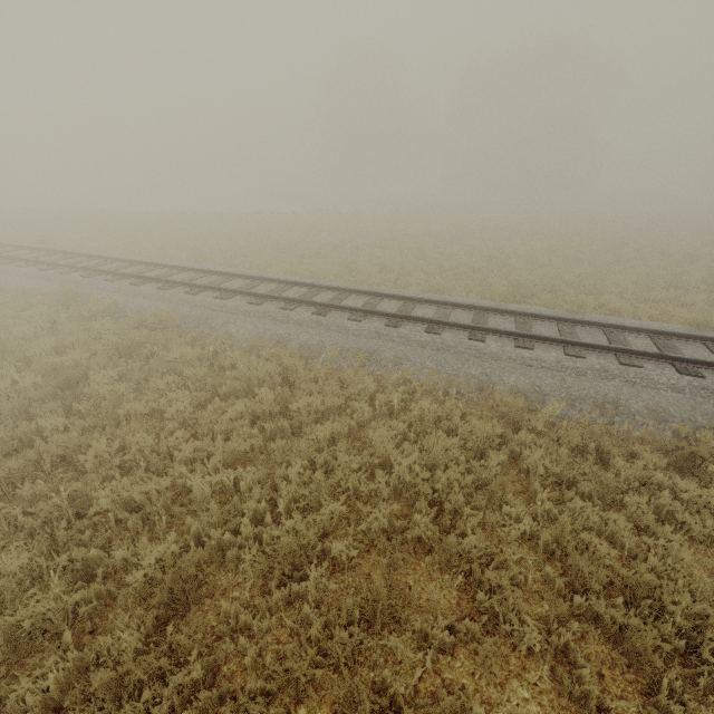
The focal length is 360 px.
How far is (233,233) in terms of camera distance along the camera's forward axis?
23.0 m

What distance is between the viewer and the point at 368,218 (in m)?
29.3

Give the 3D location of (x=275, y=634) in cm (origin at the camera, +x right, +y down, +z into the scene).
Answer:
(-89, 301, 388)

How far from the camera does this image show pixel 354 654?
11.9 ft

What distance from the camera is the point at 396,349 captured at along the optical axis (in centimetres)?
866

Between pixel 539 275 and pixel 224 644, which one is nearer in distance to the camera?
pixel 224 644

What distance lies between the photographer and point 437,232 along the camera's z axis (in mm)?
25141

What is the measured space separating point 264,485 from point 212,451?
1349 millimetres

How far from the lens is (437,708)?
324 cm

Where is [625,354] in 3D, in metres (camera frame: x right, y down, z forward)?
(6.08, -0.06, 8.09)

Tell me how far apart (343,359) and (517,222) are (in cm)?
2663

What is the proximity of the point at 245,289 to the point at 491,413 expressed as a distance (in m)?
8.70

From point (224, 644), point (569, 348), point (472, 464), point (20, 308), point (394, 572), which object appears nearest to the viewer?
point (224, 644)

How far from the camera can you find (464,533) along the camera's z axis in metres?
4.73

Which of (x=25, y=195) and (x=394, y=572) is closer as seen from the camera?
(x=394, y=572)

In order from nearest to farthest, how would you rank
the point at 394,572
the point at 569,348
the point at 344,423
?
the point at 394,572, the point at 344,423, the point at 569,348

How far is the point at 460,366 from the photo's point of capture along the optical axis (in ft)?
26.3

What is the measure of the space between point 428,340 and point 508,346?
1.86 meters

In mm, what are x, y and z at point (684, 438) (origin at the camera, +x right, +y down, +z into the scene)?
(5797, 1452, 6320)

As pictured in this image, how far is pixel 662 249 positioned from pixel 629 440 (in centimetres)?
1882

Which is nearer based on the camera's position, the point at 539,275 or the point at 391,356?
the point at 391,356
